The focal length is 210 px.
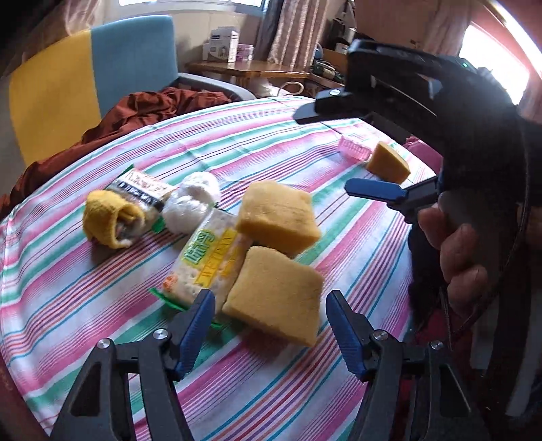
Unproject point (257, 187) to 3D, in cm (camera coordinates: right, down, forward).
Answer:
(-1.1, -4.5, 18.5)

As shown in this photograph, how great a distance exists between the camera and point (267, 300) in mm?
131

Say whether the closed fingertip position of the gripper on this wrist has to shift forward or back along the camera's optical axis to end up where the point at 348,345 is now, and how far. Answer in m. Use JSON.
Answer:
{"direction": "back", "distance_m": 0.059}

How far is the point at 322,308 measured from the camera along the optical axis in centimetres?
16.8

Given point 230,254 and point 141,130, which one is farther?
point 141,130

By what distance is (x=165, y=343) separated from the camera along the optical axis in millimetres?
61

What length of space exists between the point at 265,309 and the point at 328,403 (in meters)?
0.095

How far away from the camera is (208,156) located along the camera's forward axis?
10.91 inches

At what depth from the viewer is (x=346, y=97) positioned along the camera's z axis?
0.086 metres

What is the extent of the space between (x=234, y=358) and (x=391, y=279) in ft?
0.585

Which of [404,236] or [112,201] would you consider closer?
[112,201]

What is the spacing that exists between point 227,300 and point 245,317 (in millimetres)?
16

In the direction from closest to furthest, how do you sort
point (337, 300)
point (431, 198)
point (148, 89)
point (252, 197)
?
point (337, 300), point (431, 198), point (252, 197), point (148, 89)

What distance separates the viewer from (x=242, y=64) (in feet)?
2.685

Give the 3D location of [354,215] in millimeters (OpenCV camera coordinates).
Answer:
(108, -27, 249)

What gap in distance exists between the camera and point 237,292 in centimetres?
13.2

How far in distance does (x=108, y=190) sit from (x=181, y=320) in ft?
0.681

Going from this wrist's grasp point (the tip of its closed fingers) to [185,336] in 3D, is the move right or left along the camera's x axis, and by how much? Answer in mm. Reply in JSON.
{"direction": "left", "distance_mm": 32}

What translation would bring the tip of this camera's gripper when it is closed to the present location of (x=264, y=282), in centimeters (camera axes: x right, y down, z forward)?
(-0.3, -0.4, 0.8)

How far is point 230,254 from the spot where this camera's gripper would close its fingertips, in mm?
52

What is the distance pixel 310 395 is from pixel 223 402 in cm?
6.4

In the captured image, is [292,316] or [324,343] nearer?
[292,316]

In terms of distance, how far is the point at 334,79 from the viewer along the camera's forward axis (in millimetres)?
1253

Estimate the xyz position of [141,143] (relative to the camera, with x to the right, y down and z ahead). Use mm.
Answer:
(-218, -159, 278)

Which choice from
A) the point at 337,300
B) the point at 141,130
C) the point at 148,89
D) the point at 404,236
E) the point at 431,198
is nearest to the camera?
the point at 337,300

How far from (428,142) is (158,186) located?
0.240 m

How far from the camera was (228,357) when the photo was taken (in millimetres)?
132
